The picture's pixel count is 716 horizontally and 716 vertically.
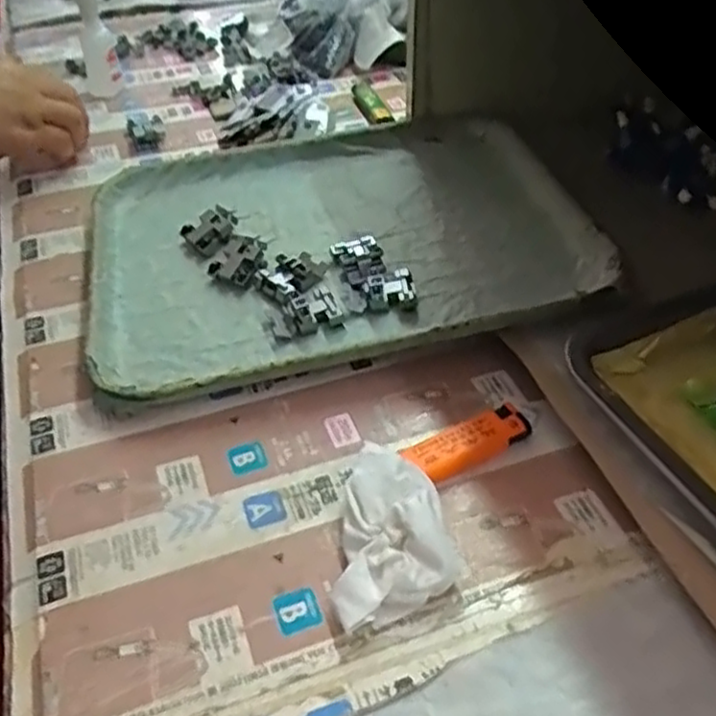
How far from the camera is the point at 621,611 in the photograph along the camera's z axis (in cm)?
33.8

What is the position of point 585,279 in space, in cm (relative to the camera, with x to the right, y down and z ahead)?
(14.6, -5.0, 47.0)

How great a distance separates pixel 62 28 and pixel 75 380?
673 mm

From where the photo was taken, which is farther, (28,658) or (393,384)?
(393,384)

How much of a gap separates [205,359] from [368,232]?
0.15 metres

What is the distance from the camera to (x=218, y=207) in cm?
55.4

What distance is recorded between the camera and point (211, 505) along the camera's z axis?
0.39m

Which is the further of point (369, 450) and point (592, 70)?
point (592, 70)

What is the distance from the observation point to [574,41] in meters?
0.62

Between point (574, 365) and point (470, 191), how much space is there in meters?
0.21

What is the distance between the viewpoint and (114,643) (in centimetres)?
33.1

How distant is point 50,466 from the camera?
403mm

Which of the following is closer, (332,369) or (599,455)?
(599,455)

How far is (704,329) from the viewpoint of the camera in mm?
437

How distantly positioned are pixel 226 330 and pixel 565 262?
22.8 centimetres

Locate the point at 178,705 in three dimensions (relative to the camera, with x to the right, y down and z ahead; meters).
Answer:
(-0.076, 0.148, 0.312)

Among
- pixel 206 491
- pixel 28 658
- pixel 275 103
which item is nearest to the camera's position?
pixel 28 658

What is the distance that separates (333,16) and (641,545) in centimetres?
63.5

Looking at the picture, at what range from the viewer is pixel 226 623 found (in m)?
0.34

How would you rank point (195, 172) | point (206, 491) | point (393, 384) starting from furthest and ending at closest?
point (195, 172) → point (393, 384) → point (206, 491)

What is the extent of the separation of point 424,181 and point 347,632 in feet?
1.19

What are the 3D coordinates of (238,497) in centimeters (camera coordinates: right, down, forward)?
(-6.3, 7.4, 38.9)

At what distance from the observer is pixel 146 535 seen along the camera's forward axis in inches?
14.72
